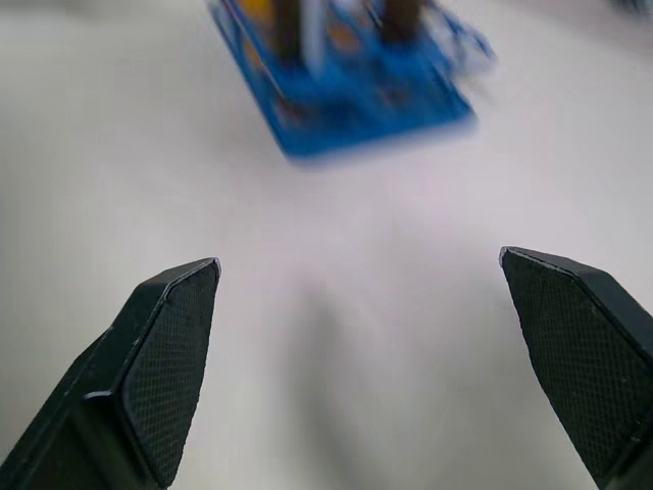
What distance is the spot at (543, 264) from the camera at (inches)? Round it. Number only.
3
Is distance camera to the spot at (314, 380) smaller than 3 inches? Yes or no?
no
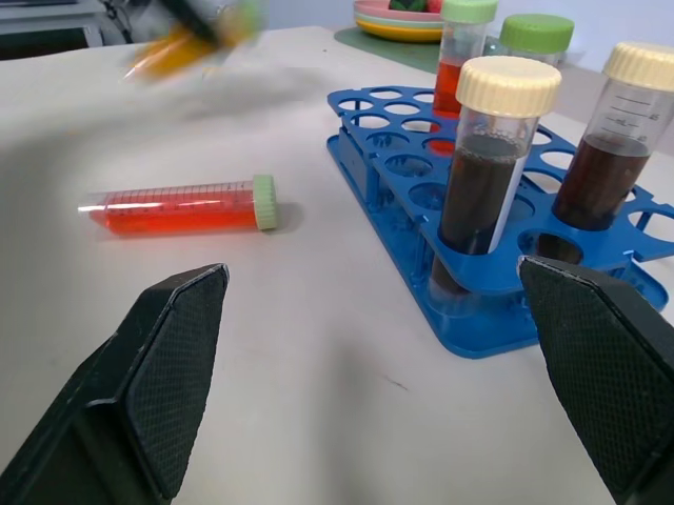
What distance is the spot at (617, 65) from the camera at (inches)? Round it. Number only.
6
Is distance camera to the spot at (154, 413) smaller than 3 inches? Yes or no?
yes
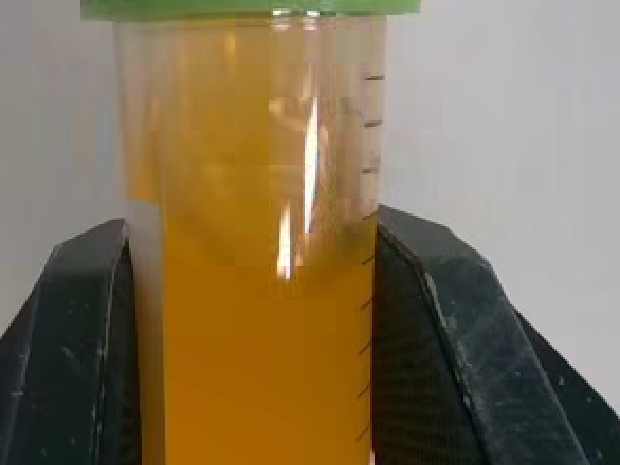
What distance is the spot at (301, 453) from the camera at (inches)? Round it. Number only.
3
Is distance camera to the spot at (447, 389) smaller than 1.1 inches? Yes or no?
no
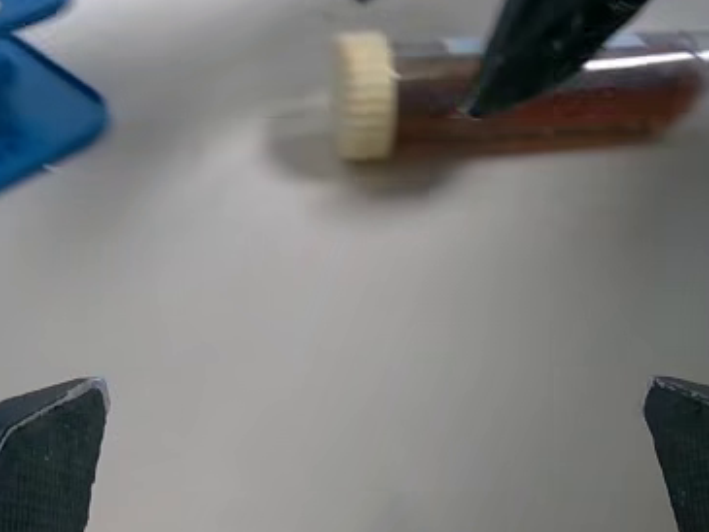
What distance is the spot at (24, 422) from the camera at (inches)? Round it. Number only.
3
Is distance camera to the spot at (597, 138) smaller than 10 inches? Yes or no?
yes
